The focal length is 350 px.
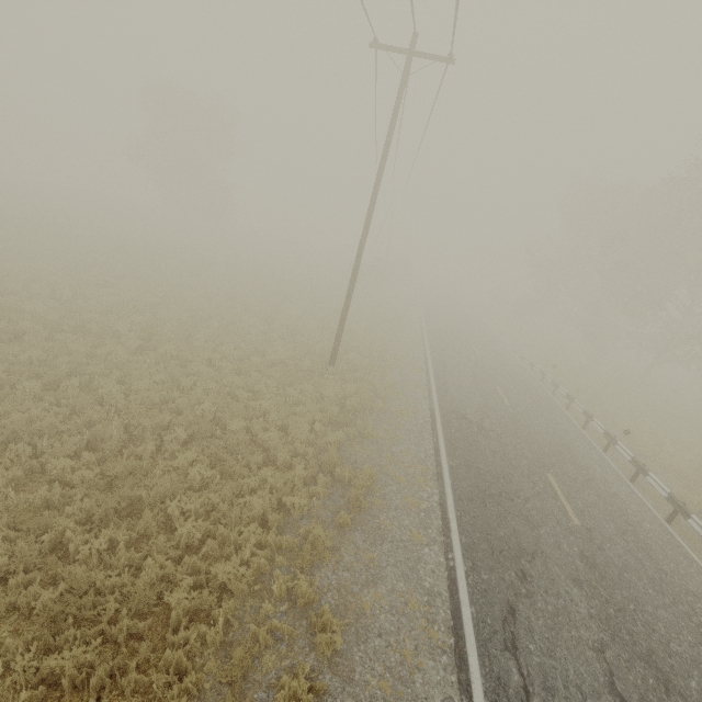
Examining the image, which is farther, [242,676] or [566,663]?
[566,663]

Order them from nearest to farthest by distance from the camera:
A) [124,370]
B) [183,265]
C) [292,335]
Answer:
[124,370] < [292,335] < [183,265]

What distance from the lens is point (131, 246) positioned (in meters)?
26.4

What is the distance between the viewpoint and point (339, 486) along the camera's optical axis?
898cm

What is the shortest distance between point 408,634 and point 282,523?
10.2 feet

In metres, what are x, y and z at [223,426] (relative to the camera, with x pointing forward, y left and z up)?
(10.18, 3.71, -2.18)

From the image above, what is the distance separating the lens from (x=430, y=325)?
28766mm

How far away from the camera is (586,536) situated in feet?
30.4

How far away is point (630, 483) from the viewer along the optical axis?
13.0 metres

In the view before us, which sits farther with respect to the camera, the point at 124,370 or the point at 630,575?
the point at 124,370

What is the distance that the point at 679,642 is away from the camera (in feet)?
23.1

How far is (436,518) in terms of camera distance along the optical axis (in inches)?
346

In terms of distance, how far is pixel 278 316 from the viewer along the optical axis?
64.8 feet

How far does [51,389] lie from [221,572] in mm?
7541

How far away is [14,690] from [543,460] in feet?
45.1

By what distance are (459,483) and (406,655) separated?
5044 mm

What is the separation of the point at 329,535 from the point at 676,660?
22.8 ft

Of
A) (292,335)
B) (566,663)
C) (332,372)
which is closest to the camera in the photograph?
(566,663)

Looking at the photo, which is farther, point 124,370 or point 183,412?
point 124,370

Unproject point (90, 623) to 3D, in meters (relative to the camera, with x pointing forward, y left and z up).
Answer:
(4.95, 3.68, -3.85)

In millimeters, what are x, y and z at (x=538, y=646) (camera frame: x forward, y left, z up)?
(6246, -3328, -5260)
